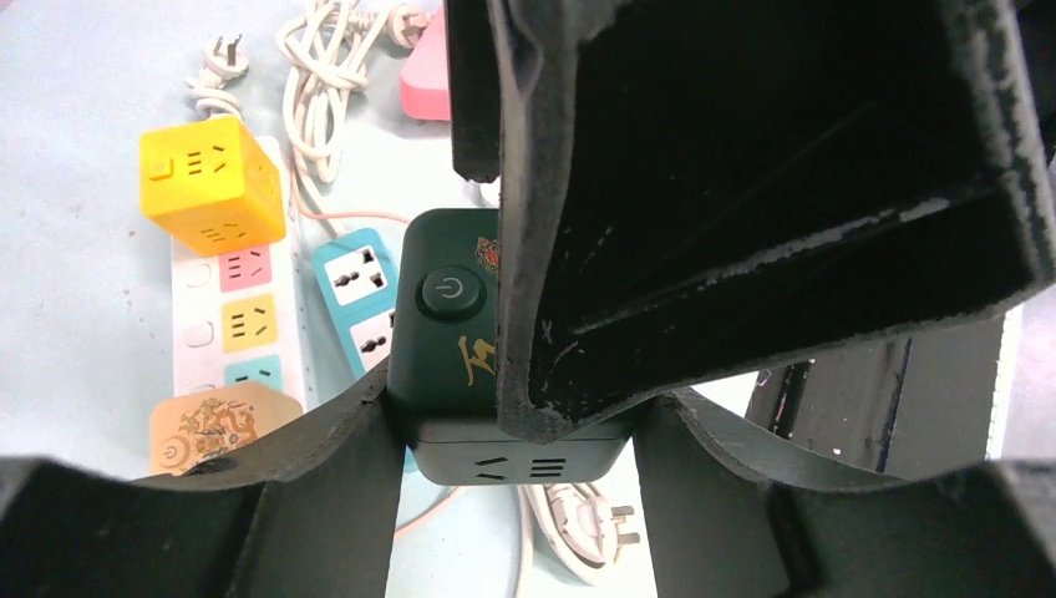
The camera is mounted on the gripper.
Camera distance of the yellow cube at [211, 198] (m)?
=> 0.305 metres.
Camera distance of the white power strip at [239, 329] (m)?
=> 0.338 metres.
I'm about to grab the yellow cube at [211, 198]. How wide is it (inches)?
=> 3.2 inches.
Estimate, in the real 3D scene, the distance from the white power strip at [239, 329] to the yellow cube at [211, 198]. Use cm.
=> 8.4 centimetres.
